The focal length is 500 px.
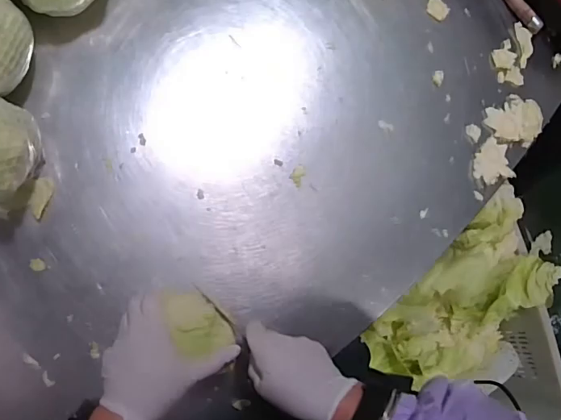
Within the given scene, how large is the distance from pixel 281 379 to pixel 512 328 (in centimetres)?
74.4

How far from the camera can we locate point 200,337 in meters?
0.445

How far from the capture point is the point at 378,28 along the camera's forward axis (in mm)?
639

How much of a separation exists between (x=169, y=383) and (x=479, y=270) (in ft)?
2.042

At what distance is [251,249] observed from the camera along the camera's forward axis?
570 mm

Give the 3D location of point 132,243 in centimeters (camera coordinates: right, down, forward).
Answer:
(-16.6, 4.2, 54.9)

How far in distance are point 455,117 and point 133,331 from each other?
0.486m

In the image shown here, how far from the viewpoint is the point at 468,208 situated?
632 mm

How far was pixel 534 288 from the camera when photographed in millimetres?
878

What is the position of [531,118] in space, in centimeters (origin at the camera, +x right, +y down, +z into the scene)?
(37.6, -11.2, 65.9)

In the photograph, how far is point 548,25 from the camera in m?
0.691

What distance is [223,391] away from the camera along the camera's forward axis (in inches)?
21.58

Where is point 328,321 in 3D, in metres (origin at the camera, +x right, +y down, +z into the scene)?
(0.059, 0.132, 0.574)

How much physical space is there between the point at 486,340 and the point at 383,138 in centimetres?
62.4

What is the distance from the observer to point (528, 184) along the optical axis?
1.528m

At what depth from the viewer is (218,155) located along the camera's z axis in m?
0.576
